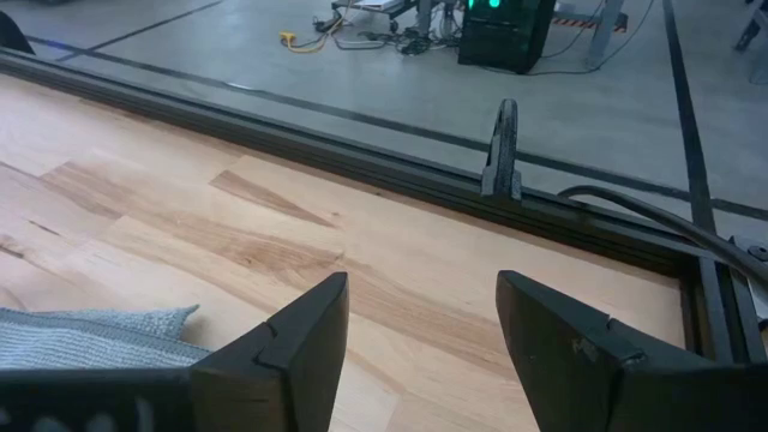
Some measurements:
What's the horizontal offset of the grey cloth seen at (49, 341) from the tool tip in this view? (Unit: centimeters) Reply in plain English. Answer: For the grey cloth seen at (49, 341): 15.8 cm to the left.
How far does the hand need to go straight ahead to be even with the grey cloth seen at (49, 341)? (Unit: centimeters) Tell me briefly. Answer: 4.4 cm in the pointing direction.
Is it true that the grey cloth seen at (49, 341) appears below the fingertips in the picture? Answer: Yes.
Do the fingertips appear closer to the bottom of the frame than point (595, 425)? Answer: No.
